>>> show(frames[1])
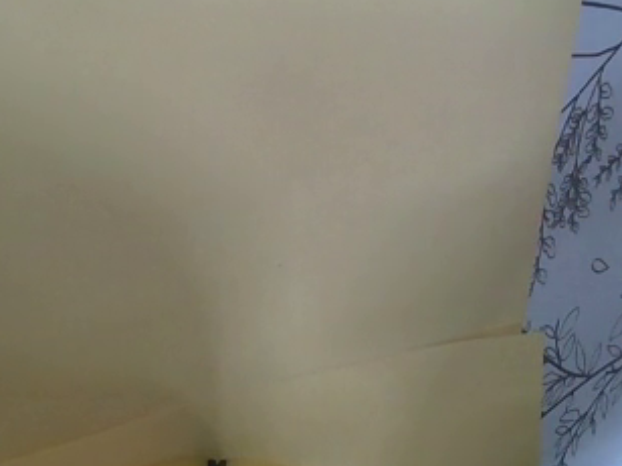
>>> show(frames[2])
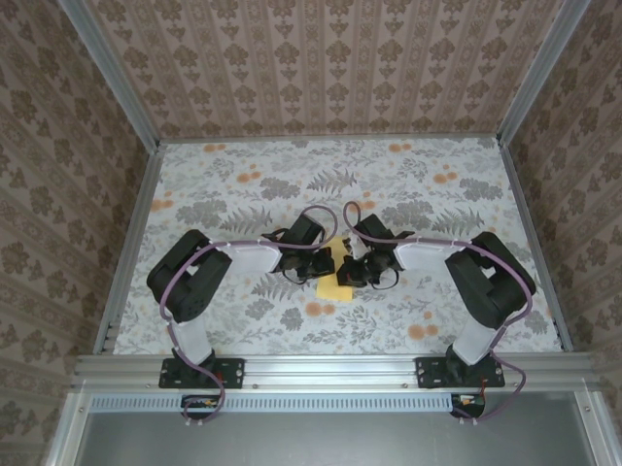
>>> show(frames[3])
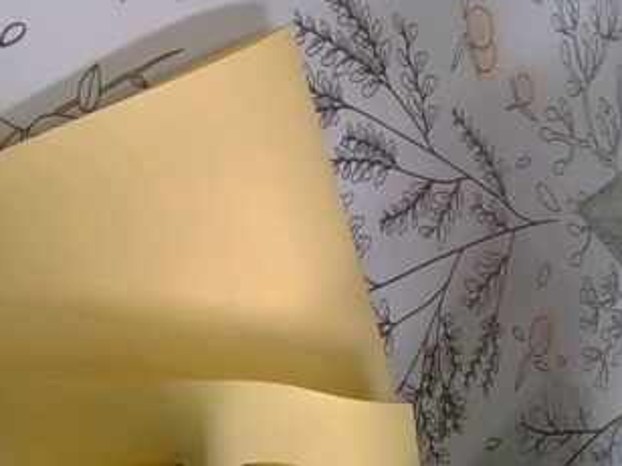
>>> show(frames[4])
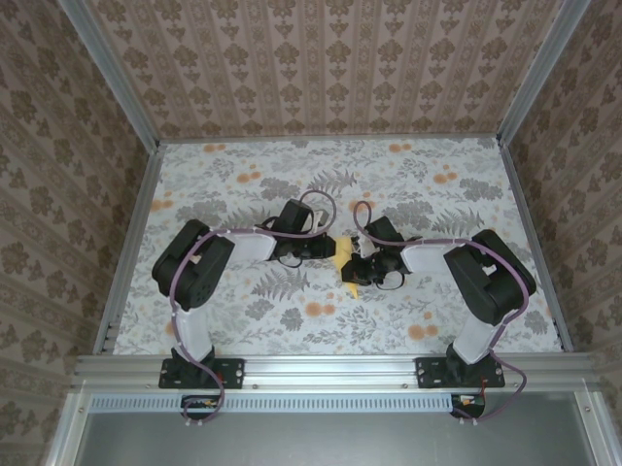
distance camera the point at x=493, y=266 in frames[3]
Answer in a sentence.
The distance from the camera to the point at x=493, y=266 in frames[3] is 17.0 cm.
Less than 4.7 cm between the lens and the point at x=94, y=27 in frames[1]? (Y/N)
N.
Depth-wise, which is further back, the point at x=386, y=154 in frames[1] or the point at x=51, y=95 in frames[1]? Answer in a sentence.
Of the point at x=386, y=154 in frames[1] and the point at x=51, y=95 in frames[1], the one farther from the camera is the point at x=386, y=154 in frames[1].
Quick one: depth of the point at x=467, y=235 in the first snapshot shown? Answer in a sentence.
Relative to the camera, the point at x=467, y=235 in the first snapshot shown sits at a depth of 11.7 cm.
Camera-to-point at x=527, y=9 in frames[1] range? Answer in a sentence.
The point at x=527, y=9 in frames[1] lies at roughly 11.2 cm from the camera.
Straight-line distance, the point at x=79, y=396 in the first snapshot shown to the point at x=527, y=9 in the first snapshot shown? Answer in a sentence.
The segment joining the point at x=79, y=396 in the first snapshot shown and the point at x=527, y=9 in the first snapshot shown has a length of 7.9 cm.
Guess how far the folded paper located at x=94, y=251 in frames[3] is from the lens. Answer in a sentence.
The folded paper located at x=94, y=251 in frames[3] has a depth from the camera of 9.6 cm.
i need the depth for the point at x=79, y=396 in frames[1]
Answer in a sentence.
The point at x=79, y=396 in frames[1] appears at a camera distance of 8.0 cm.
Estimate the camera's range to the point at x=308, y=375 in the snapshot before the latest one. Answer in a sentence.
From the lens, the point at x=308, y=375 in the snapshot before the latest one is about 12.5 cm away.
